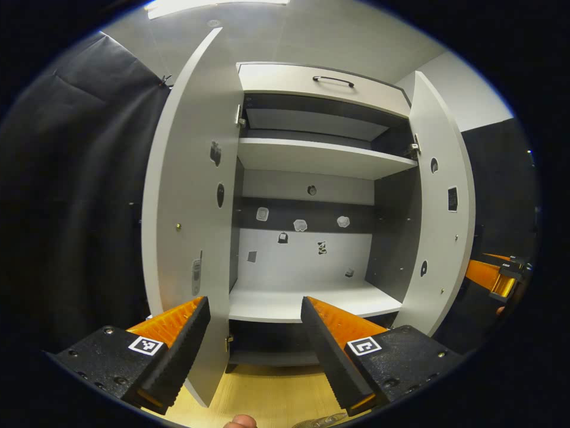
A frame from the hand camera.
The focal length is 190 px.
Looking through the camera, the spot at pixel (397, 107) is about 39.9cm away.
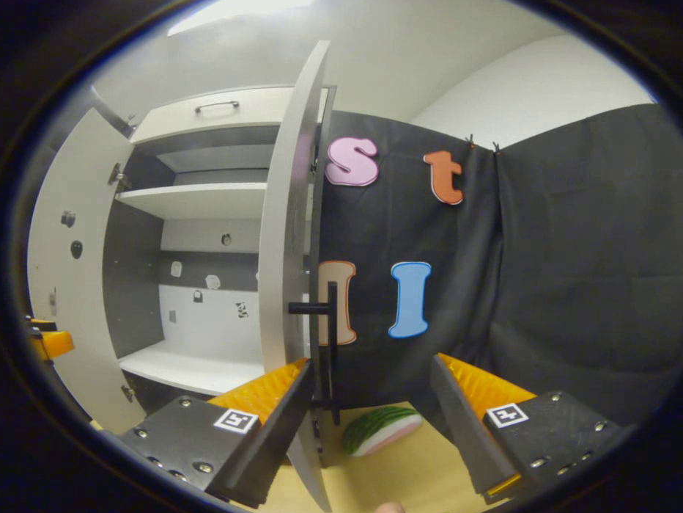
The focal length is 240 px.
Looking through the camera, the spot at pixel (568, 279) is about 48.0cm away.
